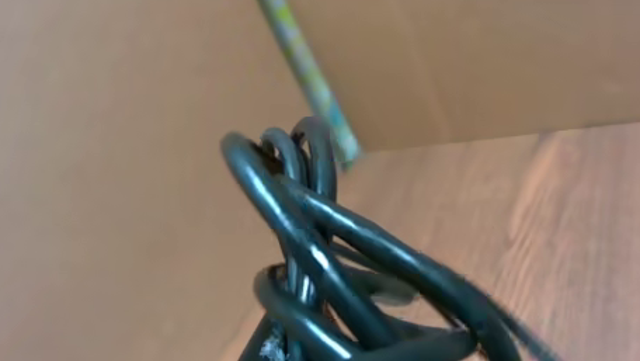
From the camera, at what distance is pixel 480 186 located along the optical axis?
2.451 ft

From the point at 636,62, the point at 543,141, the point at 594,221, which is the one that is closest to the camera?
the point at 594,221

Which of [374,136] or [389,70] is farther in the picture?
[374,136]

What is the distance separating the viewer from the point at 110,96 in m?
0.588

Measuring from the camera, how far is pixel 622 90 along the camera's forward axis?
2.215ft

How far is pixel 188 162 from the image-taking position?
26.80 inches

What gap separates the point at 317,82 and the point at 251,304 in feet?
1.479

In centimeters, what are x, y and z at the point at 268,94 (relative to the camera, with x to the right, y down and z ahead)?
(-9.2, -15.4, 81.3)

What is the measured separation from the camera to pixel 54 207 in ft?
1.761

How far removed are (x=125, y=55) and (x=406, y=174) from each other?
0.528 metres

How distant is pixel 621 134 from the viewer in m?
0.691

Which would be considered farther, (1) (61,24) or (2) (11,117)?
(1) (61,24)

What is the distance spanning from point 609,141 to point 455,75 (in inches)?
10.00

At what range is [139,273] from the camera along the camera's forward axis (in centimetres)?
61.9

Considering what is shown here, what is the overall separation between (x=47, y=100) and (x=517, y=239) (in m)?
0.625

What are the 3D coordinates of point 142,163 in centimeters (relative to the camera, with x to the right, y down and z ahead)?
(-24.5, -2.3, 62.2)

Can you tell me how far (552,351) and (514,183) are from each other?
0.974 ft

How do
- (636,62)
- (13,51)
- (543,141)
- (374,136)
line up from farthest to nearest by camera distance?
(374,136), (543,141), (636,62), (13,51)

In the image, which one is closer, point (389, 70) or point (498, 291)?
point (498, 291)

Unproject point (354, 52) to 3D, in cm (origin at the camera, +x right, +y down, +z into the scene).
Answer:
(6.4, -23.9, 84.7)

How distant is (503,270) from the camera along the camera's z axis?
59.6cm

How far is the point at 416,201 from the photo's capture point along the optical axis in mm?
795

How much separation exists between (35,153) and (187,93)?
23.0cm
